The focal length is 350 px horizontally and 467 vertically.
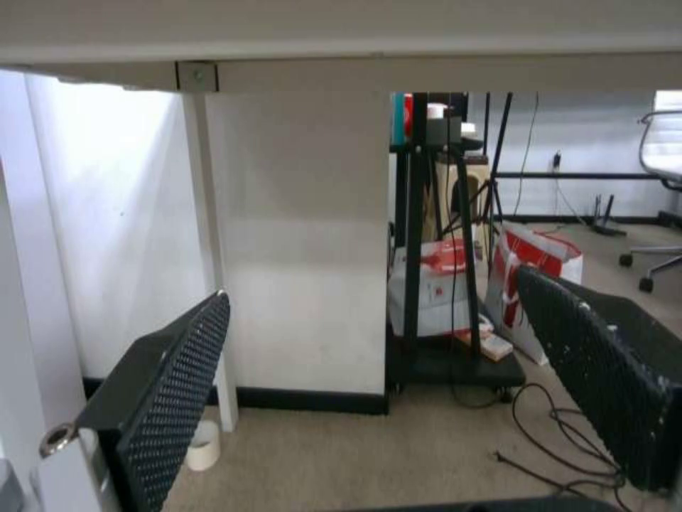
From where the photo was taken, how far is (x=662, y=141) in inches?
69.60

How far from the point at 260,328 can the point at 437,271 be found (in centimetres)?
55.7

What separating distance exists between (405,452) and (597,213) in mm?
2797

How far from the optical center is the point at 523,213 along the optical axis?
112.02 inches

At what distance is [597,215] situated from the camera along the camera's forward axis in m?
2.802

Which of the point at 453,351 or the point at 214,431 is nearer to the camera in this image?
the point at 214,431

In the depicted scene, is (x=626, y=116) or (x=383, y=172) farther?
(x=626, y=116)

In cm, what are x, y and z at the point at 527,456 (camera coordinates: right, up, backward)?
(47.2, -37.0, -86.8)

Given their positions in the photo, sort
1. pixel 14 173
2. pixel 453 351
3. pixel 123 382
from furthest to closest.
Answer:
pixel 453 351 → pixel 14 173 → pixel 123 382

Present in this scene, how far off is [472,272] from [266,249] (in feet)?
1.946

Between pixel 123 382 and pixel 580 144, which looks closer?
pixel 123 382

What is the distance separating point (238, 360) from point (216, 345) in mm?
935

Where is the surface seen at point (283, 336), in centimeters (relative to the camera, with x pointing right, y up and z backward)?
(-15.9, -15.6, -95.8)

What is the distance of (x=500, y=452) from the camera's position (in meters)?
0.877

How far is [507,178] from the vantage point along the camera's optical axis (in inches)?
106.33

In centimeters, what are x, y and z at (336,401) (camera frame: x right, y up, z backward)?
(-1.2, -30.1, -99.0)

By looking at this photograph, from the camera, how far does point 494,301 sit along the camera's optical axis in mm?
1363

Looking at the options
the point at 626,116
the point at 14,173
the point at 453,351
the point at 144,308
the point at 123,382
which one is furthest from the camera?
the point at 626,116

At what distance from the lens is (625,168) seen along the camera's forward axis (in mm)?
2709

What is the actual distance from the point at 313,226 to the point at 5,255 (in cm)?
60.8

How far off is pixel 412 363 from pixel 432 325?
0.386ft

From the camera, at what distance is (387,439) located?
917mm

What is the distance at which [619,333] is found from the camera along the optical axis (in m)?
0.074
